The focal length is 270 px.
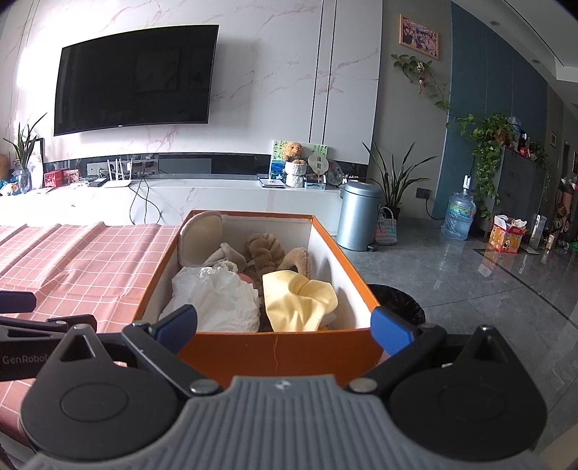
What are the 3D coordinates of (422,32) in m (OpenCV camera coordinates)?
(1.105, -1.712, 1.484)

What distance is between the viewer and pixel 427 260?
1.54 m

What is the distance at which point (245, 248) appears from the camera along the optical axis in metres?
0.45

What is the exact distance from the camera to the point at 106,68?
116.9 cm

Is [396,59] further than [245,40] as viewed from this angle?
Yes

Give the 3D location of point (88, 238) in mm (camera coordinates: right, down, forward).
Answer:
(-465, -13, 514)

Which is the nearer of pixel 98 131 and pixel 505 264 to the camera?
pixel 98 131

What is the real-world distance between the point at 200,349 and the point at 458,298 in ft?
4.47

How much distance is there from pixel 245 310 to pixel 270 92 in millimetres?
1656

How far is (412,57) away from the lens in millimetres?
1563

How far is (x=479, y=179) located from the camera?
1.90 metres

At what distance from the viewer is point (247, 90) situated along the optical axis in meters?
1.53

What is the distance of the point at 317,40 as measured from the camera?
4.744 feet

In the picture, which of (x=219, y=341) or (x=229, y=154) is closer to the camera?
(x=219, y=341)

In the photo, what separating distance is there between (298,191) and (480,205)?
171.9 centimetres

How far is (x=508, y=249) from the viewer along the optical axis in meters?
1.80

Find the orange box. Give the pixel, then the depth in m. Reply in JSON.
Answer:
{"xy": [275, 353], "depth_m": 0.193}

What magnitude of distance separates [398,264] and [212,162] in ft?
4.35
